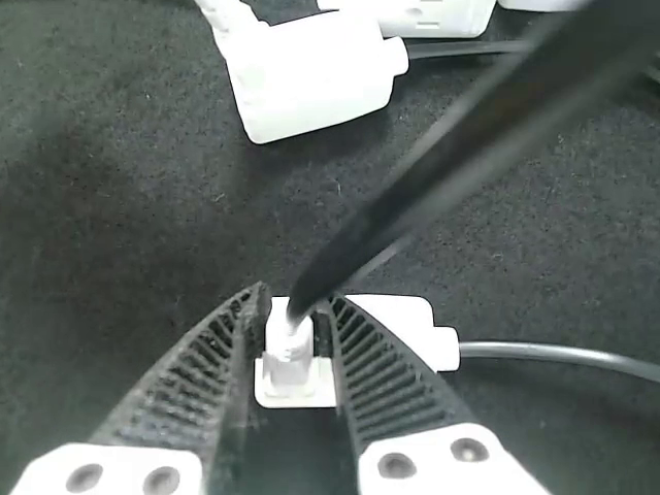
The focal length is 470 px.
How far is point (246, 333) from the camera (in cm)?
11.1
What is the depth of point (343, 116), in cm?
14.8
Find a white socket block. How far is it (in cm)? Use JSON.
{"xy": [397, 315], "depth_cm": 13.3}
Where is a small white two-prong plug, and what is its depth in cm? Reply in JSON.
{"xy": [291, 356], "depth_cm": 11.5}
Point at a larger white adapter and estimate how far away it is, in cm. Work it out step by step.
Position in the image: (310, 77)
Edges: (228, 73), (379, 31)
Span in the image = √((379 - 228)² + (73 - 31)²) = 157 px
Physical span ≈ 4.9 cm
Distance from the camera = focal length · physical span / span in the image = 470 · 4.9 / 157 = 14.7 cm
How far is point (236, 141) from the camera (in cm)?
15.7
